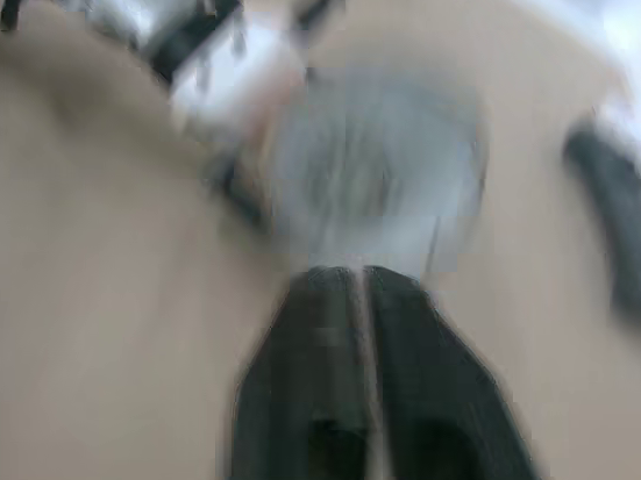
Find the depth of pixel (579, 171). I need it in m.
The depth is 0.484 meters.
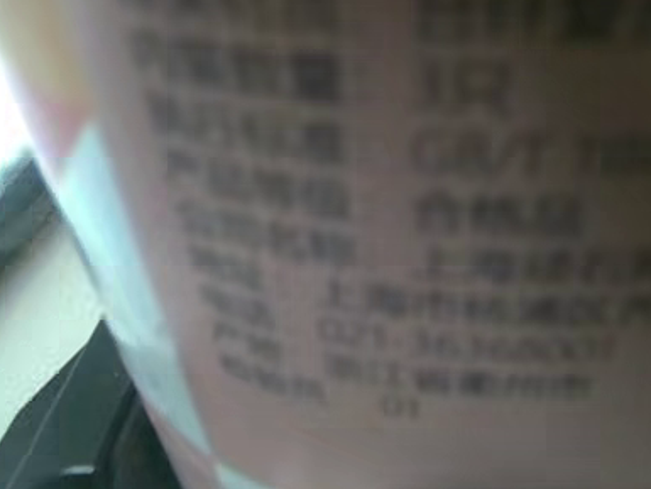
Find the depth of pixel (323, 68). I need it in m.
The depth is 0.037 meters.
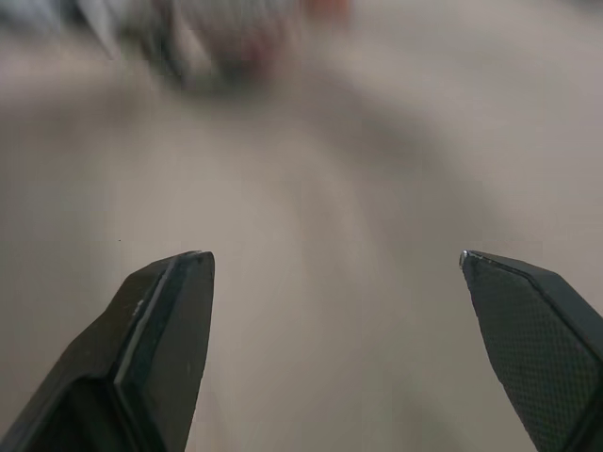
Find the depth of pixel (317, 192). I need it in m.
The depth is 0.225 meters.
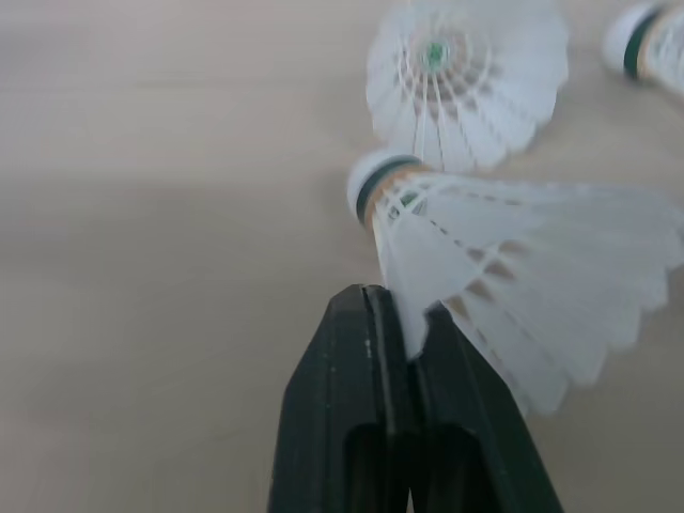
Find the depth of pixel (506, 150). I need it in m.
The depth is 0.167 meters.
